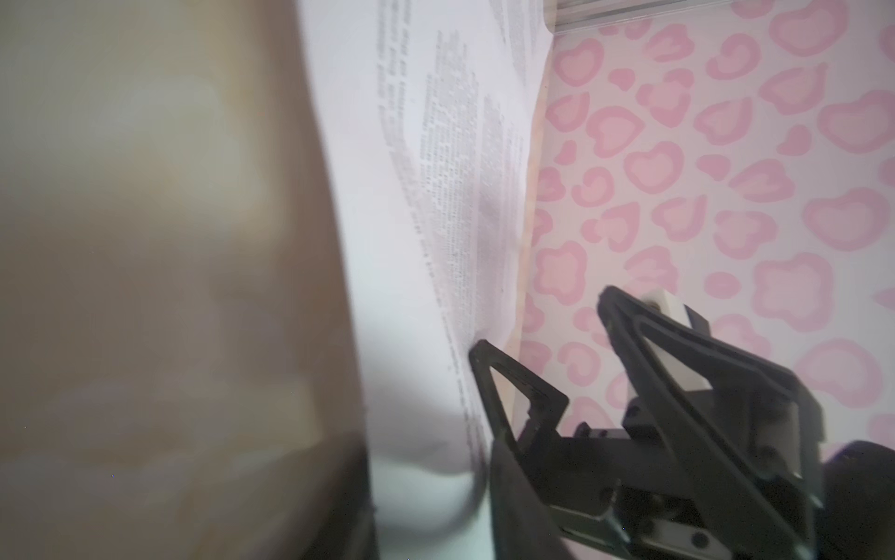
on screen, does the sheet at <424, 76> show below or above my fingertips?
above
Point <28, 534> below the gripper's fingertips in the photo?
yes
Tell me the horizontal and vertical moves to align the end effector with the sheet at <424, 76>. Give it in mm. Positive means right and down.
-2, -97
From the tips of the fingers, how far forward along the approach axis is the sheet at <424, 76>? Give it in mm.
57
